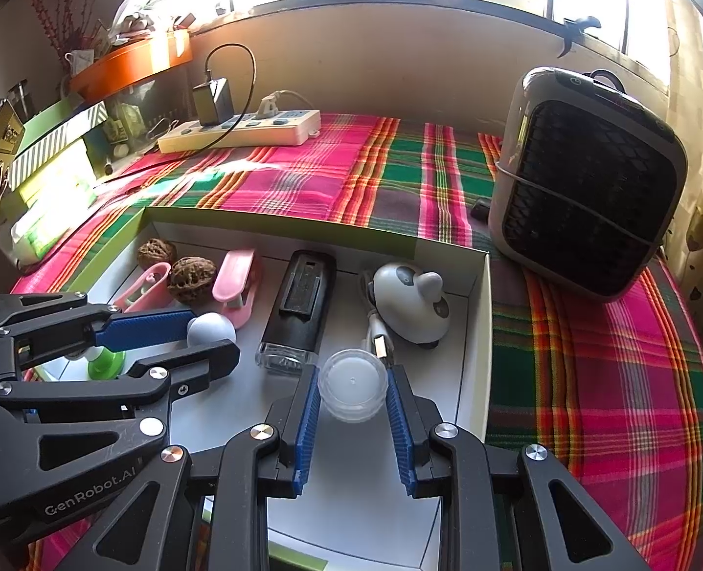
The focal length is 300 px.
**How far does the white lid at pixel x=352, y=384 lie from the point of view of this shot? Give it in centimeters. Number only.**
11.0

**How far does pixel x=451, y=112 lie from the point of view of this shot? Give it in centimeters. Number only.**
41.1

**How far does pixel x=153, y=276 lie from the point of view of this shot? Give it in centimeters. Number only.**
16.5

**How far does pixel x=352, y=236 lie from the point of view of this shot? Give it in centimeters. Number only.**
15.8

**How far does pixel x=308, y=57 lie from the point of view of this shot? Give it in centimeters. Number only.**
40.9

